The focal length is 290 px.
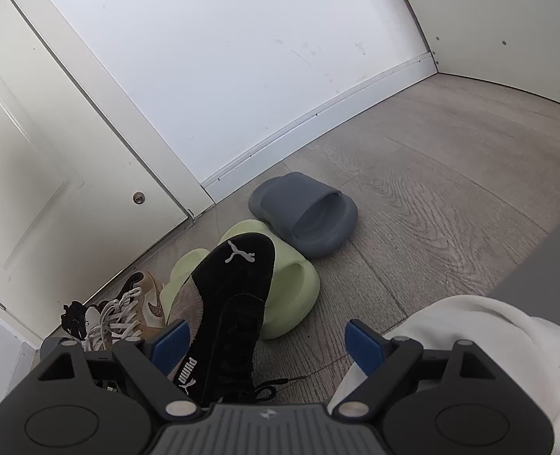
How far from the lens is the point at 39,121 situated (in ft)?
1.561

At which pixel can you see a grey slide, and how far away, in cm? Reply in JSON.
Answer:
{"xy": [307, 213], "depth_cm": 40.3}

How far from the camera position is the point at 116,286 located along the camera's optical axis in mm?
684

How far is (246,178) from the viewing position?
2.293 ft

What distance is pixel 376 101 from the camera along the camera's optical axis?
2.226 feet

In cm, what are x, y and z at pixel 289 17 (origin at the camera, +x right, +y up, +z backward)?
(2.6, 49.7, -55.7)

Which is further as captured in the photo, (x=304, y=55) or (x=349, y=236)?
(x=304, y=55)

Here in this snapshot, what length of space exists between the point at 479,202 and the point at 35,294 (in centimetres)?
107.1

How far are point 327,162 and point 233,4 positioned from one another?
0.427 metres

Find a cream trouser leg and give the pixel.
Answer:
(483,322)

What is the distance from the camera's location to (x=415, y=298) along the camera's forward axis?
27.1 cm

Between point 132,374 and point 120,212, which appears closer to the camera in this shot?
point 132,374

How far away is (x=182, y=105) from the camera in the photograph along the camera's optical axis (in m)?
0.596

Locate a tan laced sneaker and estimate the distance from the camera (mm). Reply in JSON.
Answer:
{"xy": [138, 311], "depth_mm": 388}

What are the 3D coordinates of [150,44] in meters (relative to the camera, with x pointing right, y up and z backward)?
(-0.278, 0.411, -0.503)

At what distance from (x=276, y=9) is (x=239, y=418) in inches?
29.00

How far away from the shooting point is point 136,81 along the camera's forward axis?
1.752ft

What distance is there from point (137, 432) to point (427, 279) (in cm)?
30.3

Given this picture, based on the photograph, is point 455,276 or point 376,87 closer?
point 455,276

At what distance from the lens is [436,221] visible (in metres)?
0.329
